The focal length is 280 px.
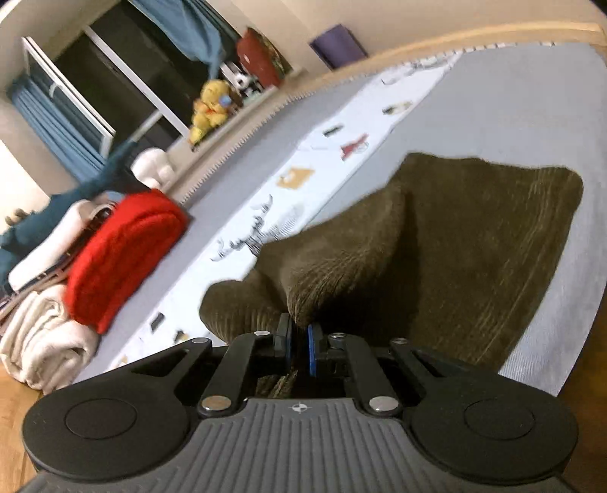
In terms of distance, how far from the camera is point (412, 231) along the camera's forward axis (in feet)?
0.853

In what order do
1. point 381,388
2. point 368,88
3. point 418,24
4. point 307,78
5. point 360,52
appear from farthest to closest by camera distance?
point 307,78 > point 360,52 > point 418,24 > point 368,88 > point 381,388

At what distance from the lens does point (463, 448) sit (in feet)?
0.124

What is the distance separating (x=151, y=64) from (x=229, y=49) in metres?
0.756

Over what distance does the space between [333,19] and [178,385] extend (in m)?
1.635

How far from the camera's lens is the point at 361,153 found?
47.1cm

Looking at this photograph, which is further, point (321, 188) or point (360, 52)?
point (360, 52)

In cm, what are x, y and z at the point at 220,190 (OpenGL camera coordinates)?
(-28.5, 22.9, -97.7)

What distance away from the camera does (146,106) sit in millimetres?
1809

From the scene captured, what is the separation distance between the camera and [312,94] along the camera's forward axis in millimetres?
1168

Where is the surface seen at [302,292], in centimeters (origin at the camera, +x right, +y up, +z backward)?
(0.1, -1.8, -13.6)

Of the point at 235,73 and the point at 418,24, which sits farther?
the point at 235,73

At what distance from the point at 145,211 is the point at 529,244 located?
972 mm

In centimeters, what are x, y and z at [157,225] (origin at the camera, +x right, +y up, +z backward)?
(-47.3, 9.6, -85.5)

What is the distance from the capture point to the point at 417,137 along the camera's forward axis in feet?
1.264

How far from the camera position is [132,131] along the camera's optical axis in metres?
1.836

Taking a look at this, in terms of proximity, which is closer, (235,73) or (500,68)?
(500,68)

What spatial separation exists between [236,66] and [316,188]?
164.2cm

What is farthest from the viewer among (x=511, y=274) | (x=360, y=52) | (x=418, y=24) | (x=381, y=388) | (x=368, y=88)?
(x=360, y=52)

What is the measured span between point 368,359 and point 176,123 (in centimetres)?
240.2

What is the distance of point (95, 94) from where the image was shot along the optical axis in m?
1.567

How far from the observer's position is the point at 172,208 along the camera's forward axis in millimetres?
908

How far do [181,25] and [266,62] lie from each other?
92.7 cm
